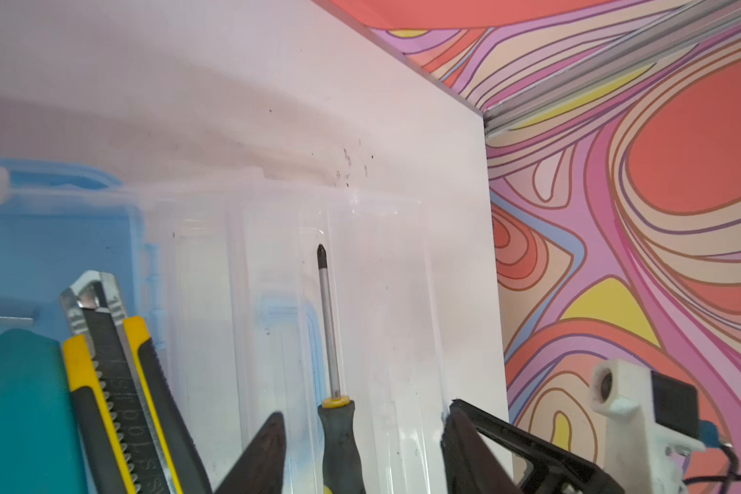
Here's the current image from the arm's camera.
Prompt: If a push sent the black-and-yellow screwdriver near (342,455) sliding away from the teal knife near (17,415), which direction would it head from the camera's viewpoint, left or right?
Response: Right

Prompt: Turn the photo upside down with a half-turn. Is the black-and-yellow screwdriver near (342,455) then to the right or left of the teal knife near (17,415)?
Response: Left

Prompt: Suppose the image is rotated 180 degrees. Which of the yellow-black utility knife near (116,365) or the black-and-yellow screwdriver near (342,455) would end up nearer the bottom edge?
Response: The yellow-black utility knife

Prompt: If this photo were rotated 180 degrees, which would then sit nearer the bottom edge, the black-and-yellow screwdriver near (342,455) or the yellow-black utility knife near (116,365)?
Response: The yellow-black utility knife

